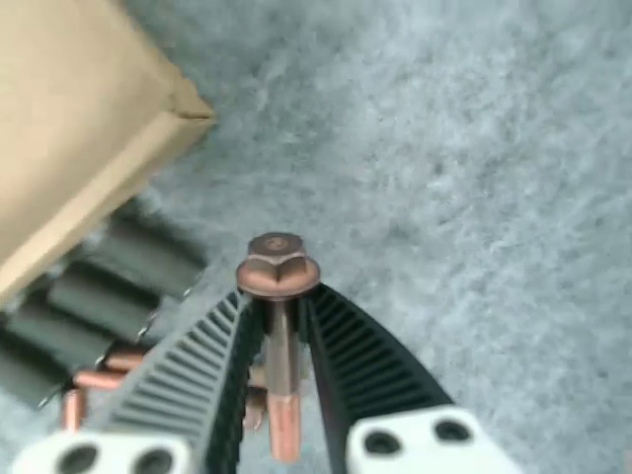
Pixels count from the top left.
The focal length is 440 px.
Question: depth of the spot at (574, 375)
[centimetres] Leave out the unit.
Answer: 16.7

Question: What is the distance between the camera and the copper bolt near (280, 342) in centimetres? Leave out the unit.
Answer: 12.2

Question: Quick one: the spot at (557, 414) nearer the lens than the cardboard box near (79, 119)? Answer yes or no.
Answer: no

Question: The spot at (557, 414) is how far from the copper bolt near (280, 342) in centimetres? Leave out the unit.
Answer: 12.1

Question: How far does the camera sit from the spot at (208, 77) in centimetres? Leave out the unit.
Answer: 14.0

Question: I need the actual distance from the cardboard box near (79, 119) to the spot at (406, 361), not the on-screen one. [centimetres] Leave out the unit.
Answer: 12.6

Question: Give the depth of the spot at (434, 247) relative to the camera. [centimetres] Leave out the unit.
Answer: 15.4

Question: Is the spot at (406, 361) or is the spot at (310, 91) the farther one from the camera?
Answer: spot at (310, 91)

